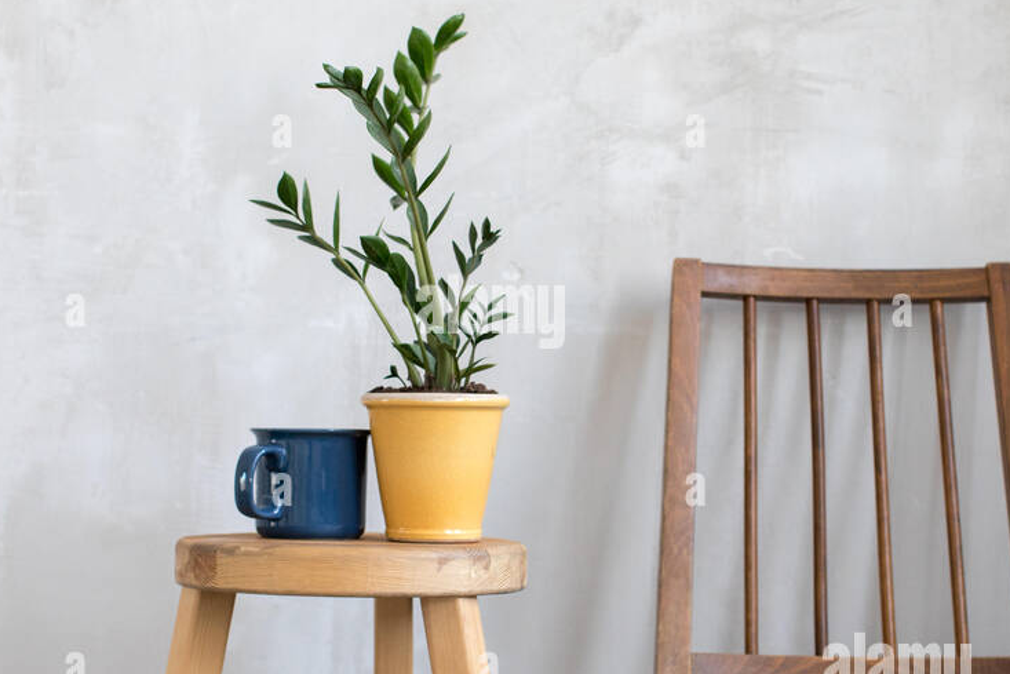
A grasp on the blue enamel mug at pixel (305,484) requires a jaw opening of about 0.11 m.
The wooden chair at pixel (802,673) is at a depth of 1.91 m.
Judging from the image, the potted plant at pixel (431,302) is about 0.42 m long.
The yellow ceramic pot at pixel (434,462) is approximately 0.12 m in width.
